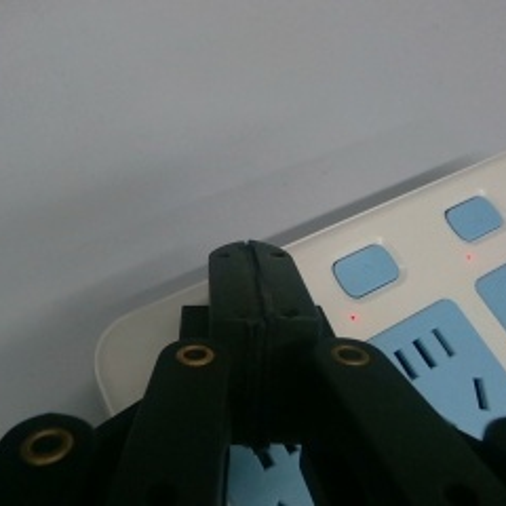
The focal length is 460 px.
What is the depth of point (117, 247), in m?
0.15
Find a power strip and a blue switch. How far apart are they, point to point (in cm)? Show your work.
Power strip: at (485, 277), depth ≈ 12.5 cm
Blue switch: at (473, 216), depth ≈ 13.4 cm
Gap in the image plane ≈ 1.8 cm
Depth gap = 13.4 - 12.5 = 0.9 cm
Total distance = sqrt(gap in the image plane^2 + depth gap^2) = sqrt(1.8^2 + 0.9^2) = 2.0 cm
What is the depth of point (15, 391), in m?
0.13
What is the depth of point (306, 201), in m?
0.17
